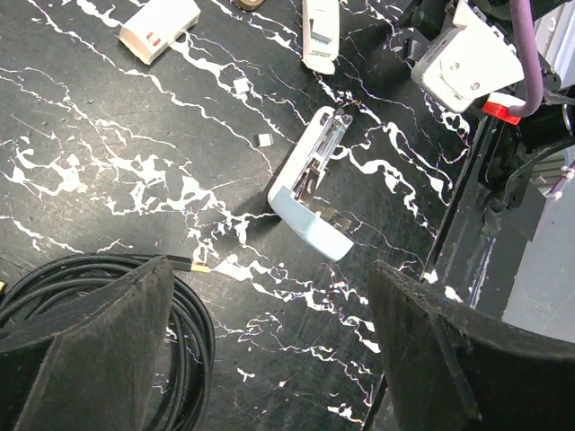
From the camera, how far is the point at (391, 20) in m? 0.395 metres.
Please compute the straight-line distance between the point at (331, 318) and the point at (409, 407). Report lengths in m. 0.243 metres.
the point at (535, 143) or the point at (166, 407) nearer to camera The point at (166, 407).
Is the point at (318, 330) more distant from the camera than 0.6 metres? No.
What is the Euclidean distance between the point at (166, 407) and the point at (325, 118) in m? 0.262 metres.
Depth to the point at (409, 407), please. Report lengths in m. 0.105 metres.
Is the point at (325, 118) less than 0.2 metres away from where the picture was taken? No.
